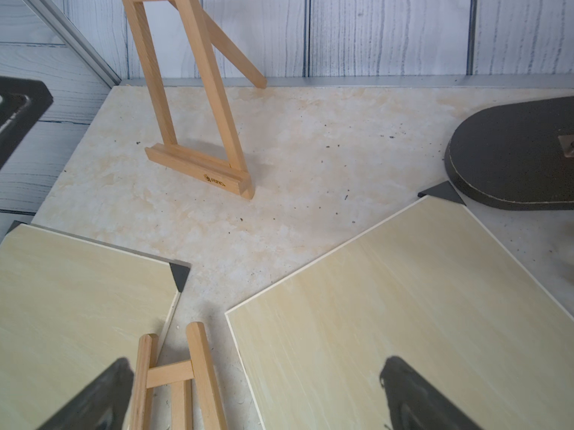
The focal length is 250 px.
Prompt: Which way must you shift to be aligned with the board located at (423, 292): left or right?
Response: Right.

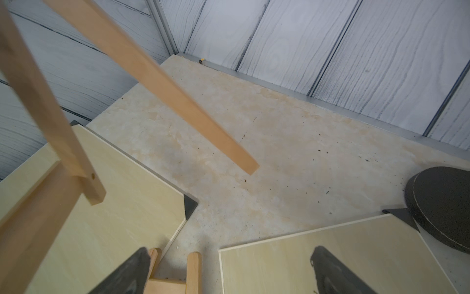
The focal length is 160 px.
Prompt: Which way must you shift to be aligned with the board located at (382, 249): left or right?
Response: Right.

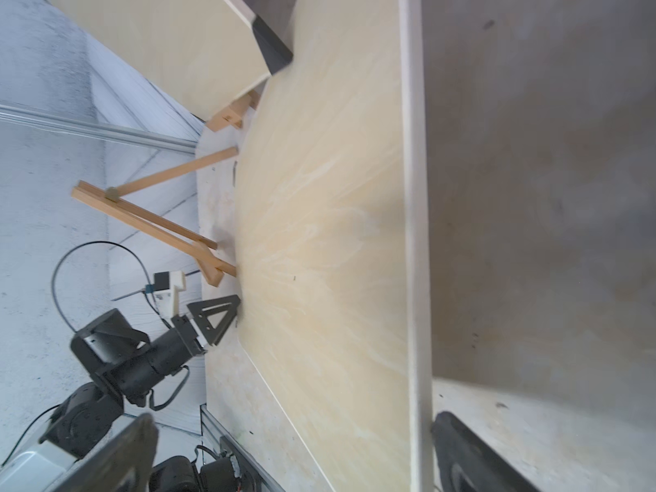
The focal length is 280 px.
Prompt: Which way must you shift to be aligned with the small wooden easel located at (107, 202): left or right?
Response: Left.

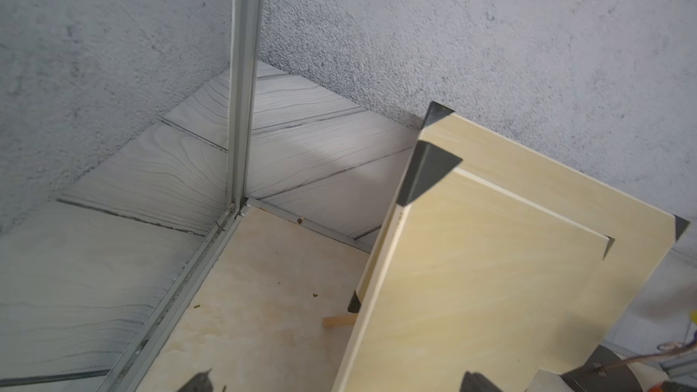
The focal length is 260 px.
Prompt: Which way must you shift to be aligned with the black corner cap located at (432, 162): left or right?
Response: Right.

